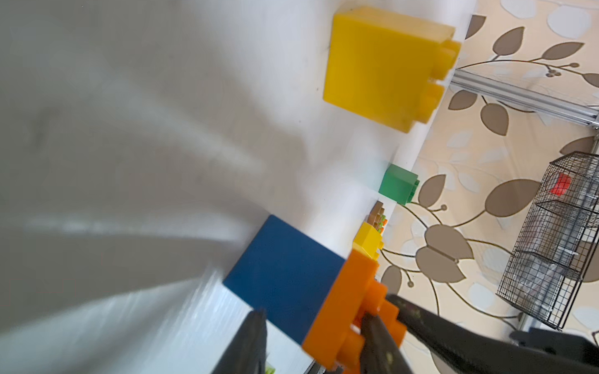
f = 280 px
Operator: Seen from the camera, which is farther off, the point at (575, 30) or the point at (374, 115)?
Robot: The point at (575, 30)
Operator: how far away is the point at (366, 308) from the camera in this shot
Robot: 9.5 cm
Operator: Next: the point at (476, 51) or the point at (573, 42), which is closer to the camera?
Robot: The point at (573, 42)
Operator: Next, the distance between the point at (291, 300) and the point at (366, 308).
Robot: 2.8 cm
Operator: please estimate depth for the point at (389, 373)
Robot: 6.8 cm
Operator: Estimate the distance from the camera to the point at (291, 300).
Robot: 10.6 cm
